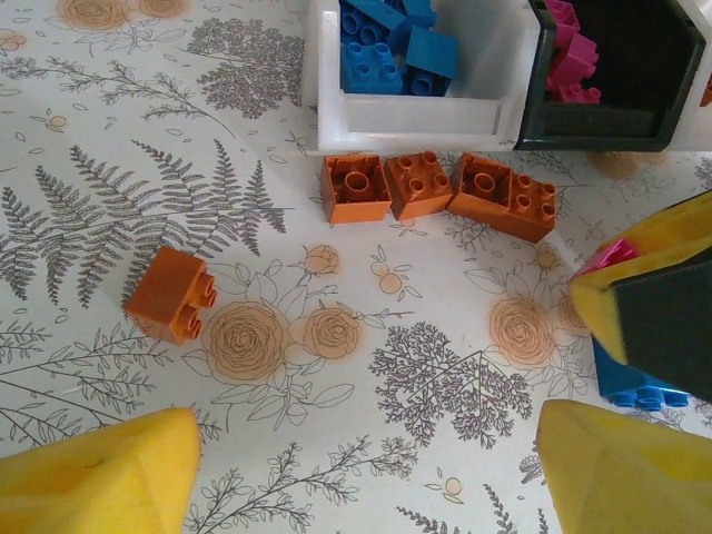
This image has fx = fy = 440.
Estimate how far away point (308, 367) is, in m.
0.206
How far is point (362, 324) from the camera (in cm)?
22.1
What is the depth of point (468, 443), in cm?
20.7
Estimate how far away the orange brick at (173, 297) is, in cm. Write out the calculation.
True size ≈ 3.9 cm
Opposite edges: (154, 337), (193, 256)
Size in pixels = √((193 − 154)² + (337 − 256)²) = 90 px
Distance = focal length × true size / size in pixels = 440 × 3.9 / 90 = 19.1 cm
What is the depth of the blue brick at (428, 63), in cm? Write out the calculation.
True size ≈ 3.3 cm
Opposite edges: (405, 59), (455, 68)
Size in pixels = √((455 − 405)² + (68 − 59)²) = 51 px
Distance = focal length × true size / size in pixels = 440 × 3.3 / 51 = 28.5 cm
